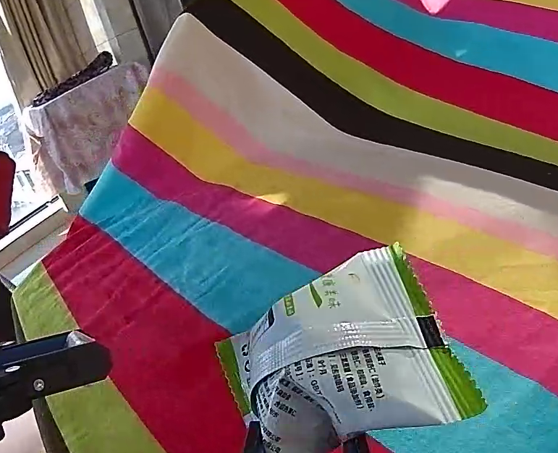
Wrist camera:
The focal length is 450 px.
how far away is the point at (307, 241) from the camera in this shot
About 0.300 m from the camera.

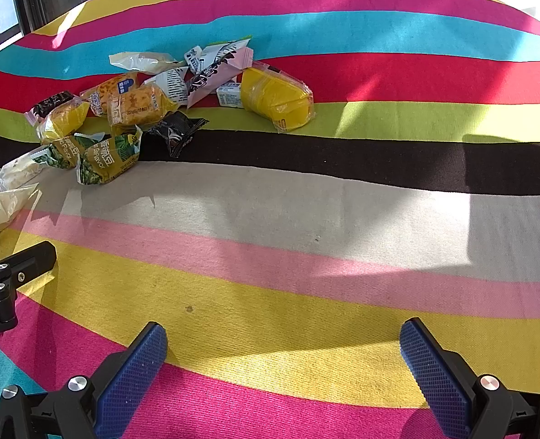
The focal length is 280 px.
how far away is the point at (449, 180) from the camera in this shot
About 0.157 m from the camera.

